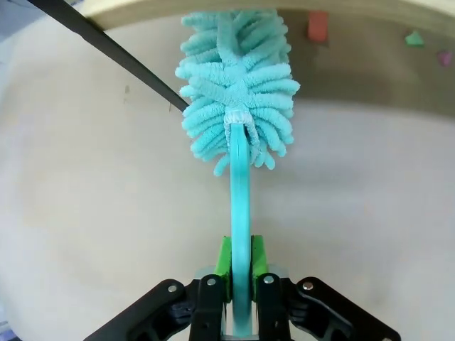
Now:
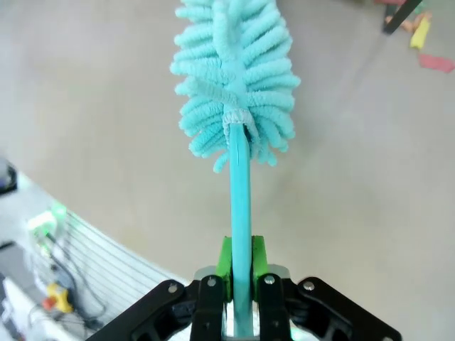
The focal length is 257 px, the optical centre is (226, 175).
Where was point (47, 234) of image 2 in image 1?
out of view
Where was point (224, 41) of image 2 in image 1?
moved
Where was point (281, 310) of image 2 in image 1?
on the gripper
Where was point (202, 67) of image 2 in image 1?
moved
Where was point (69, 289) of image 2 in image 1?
out of view
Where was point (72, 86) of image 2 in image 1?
hidden
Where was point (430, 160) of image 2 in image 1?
out of view
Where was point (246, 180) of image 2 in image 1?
moved
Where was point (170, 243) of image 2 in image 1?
out of view
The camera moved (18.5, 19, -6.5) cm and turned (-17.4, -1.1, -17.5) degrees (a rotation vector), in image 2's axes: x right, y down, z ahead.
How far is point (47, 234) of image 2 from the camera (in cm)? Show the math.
Same point in image 1: out of view, so can't triangulate
Depth by eye ≈ 54.5 cm
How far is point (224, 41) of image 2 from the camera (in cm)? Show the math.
Same point in image 1: it moved, so can't triangulate
Depth by eye ≈ 11.2 cm
